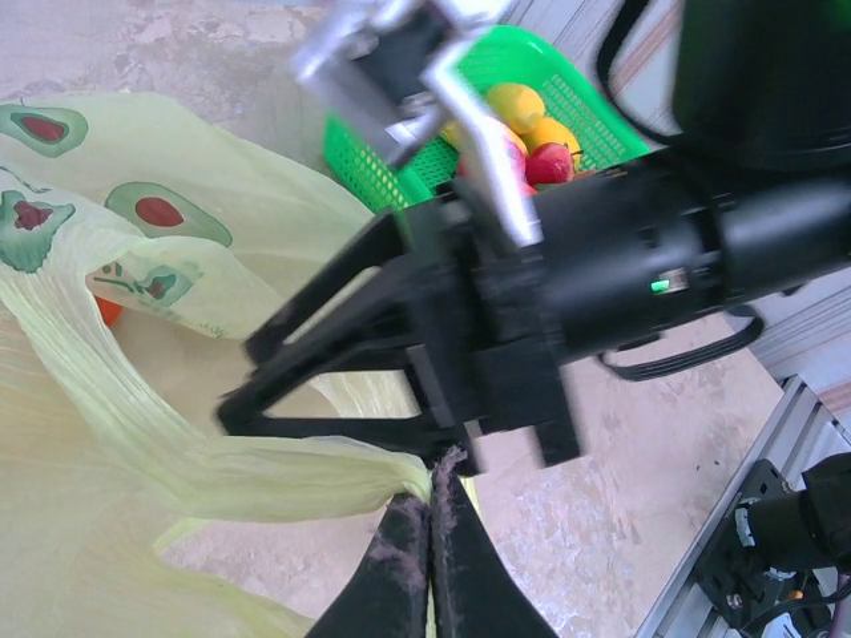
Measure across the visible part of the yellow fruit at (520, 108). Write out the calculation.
Actual size ≈ 6.5 cm
Edge pixels: (497, 85), (536, 124)
Size in pixels = √((536 − 497)² + (124 − 85)²) = 55 px
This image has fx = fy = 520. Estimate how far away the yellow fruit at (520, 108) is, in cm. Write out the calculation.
Depth = focal length × actual size ÷ size in pixels = 520 × 6.5 ÷ 55 = 61.5 cm
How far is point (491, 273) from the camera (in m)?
0.123
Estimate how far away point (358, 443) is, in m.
0.149
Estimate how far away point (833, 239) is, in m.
0.146
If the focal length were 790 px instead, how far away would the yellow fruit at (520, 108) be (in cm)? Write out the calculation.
Depth = focal length × actual size ÷ size in pixels = 790 × 6.5 ÷ 55 = 93.4 cm
